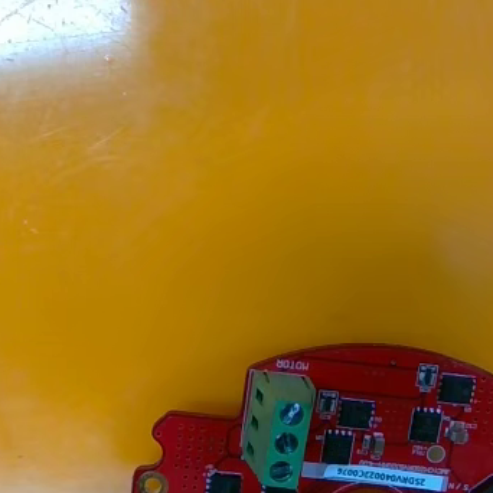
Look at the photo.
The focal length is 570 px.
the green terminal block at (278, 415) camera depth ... 10.2 cm
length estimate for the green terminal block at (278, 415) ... 2.1 cm
